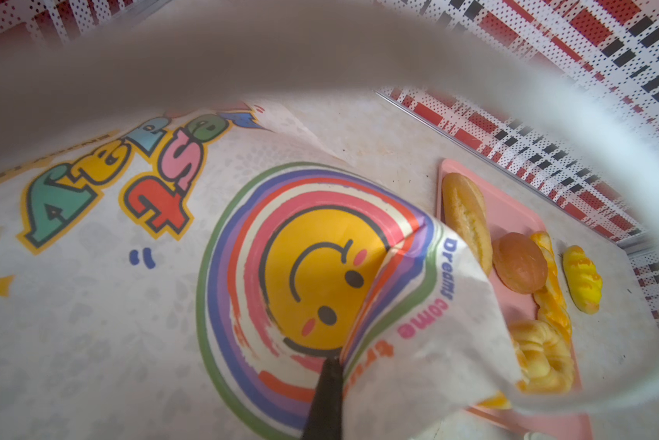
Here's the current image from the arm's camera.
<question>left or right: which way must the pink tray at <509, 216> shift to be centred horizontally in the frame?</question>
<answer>Left.</answer>
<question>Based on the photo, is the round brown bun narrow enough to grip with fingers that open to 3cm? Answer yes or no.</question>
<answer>No.</answer>
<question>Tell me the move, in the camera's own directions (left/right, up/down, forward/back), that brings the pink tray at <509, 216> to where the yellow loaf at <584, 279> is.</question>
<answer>11.9cm right, 11.1cm down, 3.2cm back.</answer>
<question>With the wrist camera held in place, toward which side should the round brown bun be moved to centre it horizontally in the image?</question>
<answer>Left.</answer>
